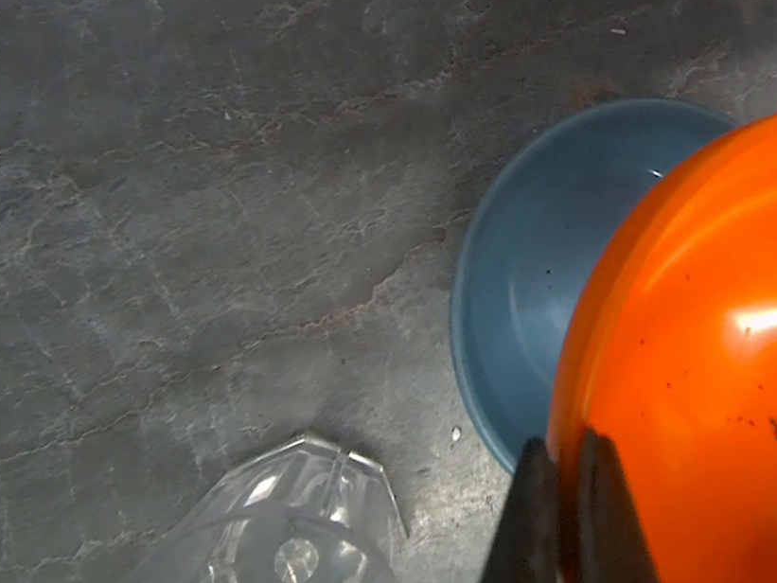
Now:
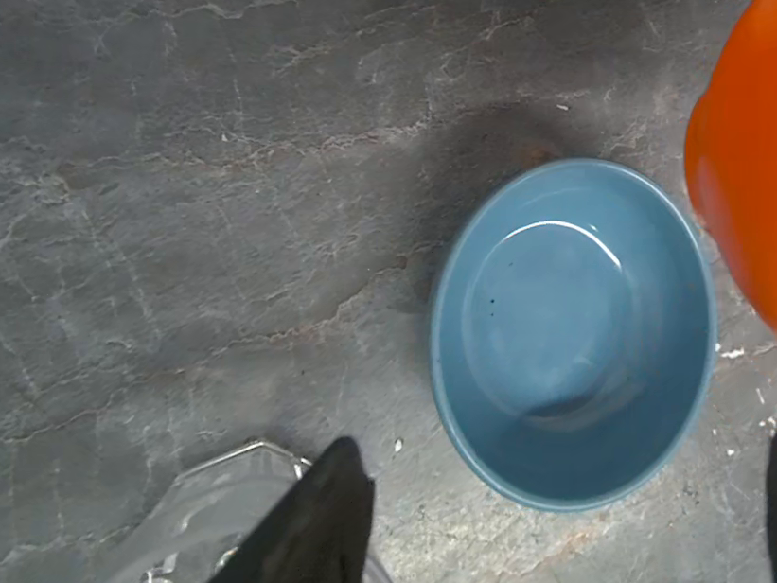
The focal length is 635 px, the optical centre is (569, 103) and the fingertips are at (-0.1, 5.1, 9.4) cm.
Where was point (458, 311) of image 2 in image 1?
[503, 289]
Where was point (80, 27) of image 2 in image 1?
[63, 15]
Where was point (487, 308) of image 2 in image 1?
[543, 280]
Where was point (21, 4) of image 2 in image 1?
out of view
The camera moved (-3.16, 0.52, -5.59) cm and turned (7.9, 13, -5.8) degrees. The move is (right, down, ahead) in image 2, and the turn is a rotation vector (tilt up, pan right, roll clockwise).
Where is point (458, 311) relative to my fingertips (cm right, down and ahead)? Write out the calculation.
Match in image 1: (503, 289)
Lens distortion: small
With the camera's turn undone = (503, 289) rotated by (-7.9, -13, 5.8) degrees = (317, 386)
Shift in x = 317 - 458 = -141 px
Pixels from centre = 317 - 569 = -252 px
Depth = (focal length · move right - pixels from centre · move ahead) / shift = (635 · (-3.16) - (-252) · (-5.59)) / (-141) = (-2006.6 - 1408.68) / (-141) = -3415.28 / (-141) = 24.2 cm
Right of the camera ≈ -4.2 cm
Down from the camera ≈ 7.4 cm
Offset = (right, down, depth) - fingertips = (-4.2, 7.4, 24.2) - (-0.1, 5.1, 9.4) = (-4.1, 2.3, 14.8) cm
If I closed now, would that point be between the fingertips? no
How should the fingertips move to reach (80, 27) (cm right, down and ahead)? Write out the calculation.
Match in image 1: (63, 15)
Lens distortion: small
With the camera's turn undone = (63, 15) rotated by (-7.9, -13, 5.8) degrees = (-206, 22)
Shift in x = -206 - 80 = -286 px
Pixels from centre = -206 - 569 = -775 px
Depth = (focal length · move right - pixels from centre · move ahead) / shift = (635 · (-3.16) - (-775) · (-5.59)) / (-286) = (-2006.6 - 4332.25) / (-286) = -6338.85 / (-286) = 22.2 cm
Right of the camera ≈ -17.1 cm
Down from the camera ≈ -2.5 cm
Offset = (right, down, depth) - fingertips = (-17.1, -2.5, 22.2) - (-0.1, 5.1, 9.4) = (-17.0, -7.6, 12.8) cm
If I closed now, would that point be between the fingertips? no
